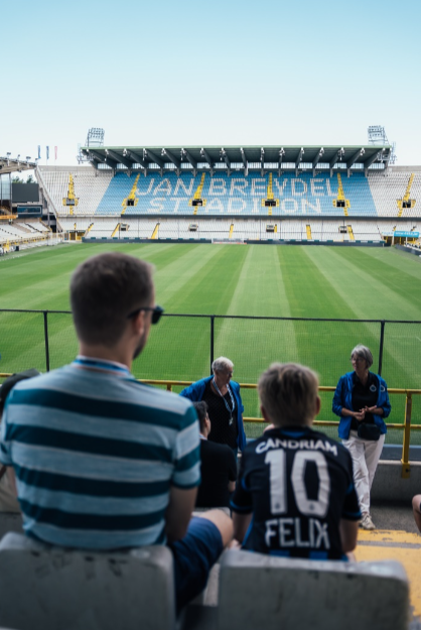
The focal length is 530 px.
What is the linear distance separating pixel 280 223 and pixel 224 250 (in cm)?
1725

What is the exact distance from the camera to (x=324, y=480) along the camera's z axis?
201 centimetres

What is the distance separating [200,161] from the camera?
6462 cm

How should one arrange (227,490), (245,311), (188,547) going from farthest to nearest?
1. (245,311)
2. (227,490)
3. (188,547)

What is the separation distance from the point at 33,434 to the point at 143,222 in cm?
5749

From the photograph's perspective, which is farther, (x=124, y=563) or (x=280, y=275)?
(x=280, y=275)

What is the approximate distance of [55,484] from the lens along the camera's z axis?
175 centimetres

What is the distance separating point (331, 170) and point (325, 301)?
4829 centimetres

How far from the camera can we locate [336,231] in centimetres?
5491

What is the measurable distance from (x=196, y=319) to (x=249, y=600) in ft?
47.7

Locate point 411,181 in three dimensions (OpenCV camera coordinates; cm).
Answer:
(2307, -1527, 6075)

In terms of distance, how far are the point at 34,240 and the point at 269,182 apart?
29.4 meters

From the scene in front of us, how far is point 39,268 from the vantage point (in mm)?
28906

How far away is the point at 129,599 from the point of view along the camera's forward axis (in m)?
1.75

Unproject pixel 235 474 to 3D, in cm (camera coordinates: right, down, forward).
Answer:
(16, 106, 354)

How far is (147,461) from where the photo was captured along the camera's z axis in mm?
1727

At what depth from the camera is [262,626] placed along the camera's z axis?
5.98 ft

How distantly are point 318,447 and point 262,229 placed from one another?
54.8 m

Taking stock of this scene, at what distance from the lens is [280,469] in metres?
2.04

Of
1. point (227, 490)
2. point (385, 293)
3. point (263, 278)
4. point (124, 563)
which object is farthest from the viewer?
point (263, 278)

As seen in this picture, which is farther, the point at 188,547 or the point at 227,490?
the point at 227,490

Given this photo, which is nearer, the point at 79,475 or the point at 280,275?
the point at 79,475

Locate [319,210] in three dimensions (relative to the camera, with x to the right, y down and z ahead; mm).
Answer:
(11846, -11355, 57344)
